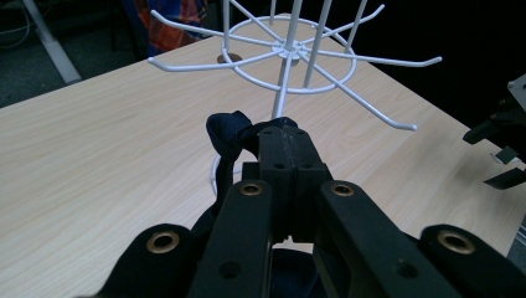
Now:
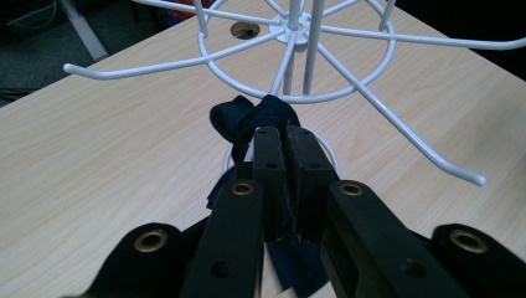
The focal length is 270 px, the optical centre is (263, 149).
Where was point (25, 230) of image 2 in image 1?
[14, 225]
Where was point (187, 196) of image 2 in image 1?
[179, 196]
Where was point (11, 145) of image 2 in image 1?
[2, 147]
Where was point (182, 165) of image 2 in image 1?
[174, 170]
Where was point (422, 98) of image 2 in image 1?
[376, 124]
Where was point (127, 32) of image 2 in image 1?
[102, 60]
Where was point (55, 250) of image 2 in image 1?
[46, 243]
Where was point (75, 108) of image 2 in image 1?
[70, 116]
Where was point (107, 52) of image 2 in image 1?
[80, 77]
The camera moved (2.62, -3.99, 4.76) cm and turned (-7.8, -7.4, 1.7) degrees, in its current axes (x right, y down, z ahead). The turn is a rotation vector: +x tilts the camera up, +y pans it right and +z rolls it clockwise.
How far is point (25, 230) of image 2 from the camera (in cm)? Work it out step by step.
Match in image 1: (14, 225)
Lens distortion: small
With the camera's turn undone = (14, 225) rotated by (7.8, 7.4, -1.7) degrees = (79, 187)
Disparity in x = 79 − 25 = 54 px
Pixels from centre = 79 − 263 = -184 px
Depth = (focal length × move right − pixels from centre × move ahead) / disparity = (270 × 2.62 − (-184) × 4.76) / 54 = (707.4 − (-875.84)) / 54 = 1583.24 / 54 = 29.3 cm
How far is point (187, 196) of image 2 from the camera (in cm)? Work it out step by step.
Match in image 1: (179, 196)
Lens distortion: small
With the camera's turn undone = (179, 196) rotated by (7.8, 7.4, -1.7) degrees = (218, 160)
Disparity in y = 160 − 196 = -36 px
Pixels from centre = 160 − 149 = 11 px
Depth = (focal length × move down − pixels from centre × move ahead) / disparity = (270 × (-3.99) − 11 × 4.76) / (-36) = (-1077.3 − 52.36) / (-36) = -1129.66 / (-36) = 31.4 cm
